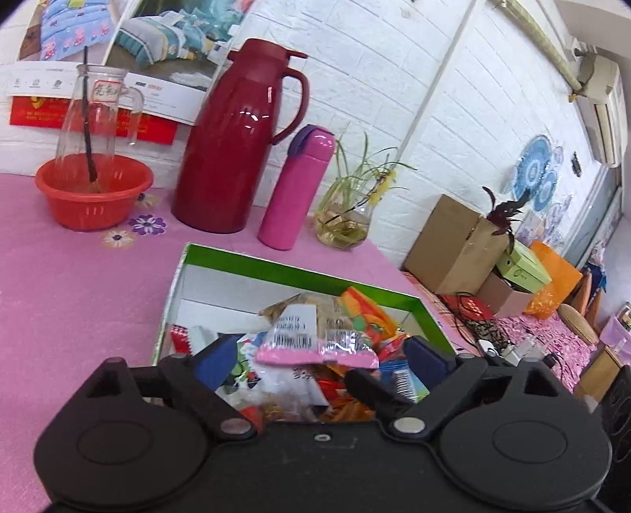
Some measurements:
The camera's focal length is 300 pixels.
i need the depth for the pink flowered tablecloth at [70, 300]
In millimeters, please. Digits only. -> 209
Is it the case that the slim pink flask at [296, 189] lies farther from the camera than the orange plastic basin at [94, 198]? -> yes
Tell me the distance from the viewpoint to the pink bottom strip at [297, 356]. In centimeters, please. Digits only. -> 17.7
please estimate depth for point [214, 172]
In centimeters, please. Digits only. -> 39.6
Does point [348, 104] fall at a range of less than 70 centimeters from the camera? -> yes
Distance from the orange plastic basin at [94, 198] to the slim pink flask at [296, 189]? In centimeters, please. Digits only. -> 27.7
